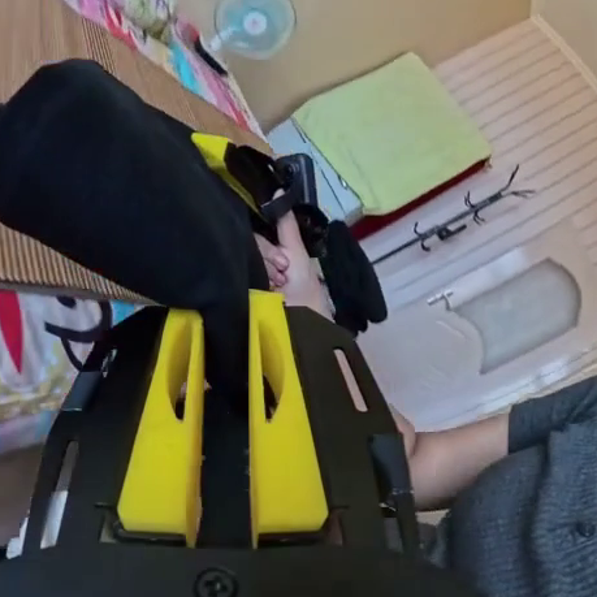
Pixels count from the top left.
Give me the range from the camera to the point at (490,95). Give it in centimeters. 246.7 cm
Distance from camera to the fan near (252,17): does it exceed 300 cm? No
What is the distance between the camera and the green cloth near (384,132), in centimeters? 241.9 cm
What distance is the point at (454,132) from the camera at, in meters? 2.350 m
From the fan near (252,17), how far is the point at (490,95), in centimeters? 203.6 cm
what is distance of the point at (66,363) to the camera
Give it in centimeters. 32.6 cm
